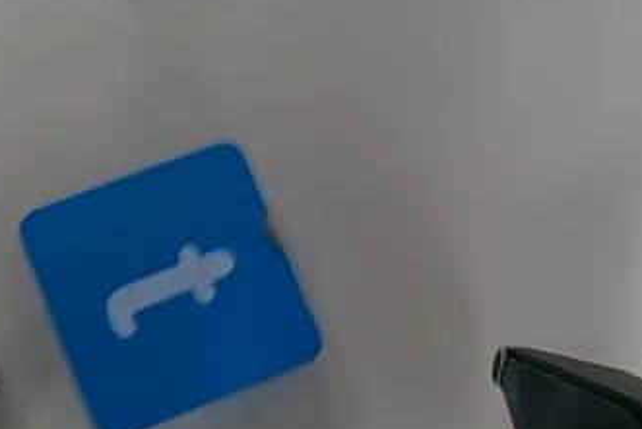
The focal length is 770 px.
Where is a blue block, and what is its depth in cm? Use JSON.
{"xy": [171, 290], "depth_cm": 9.8}
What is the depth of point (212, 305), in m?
0.10
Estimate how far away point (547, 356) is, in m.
0.10
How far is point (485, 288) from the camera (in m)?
0.11
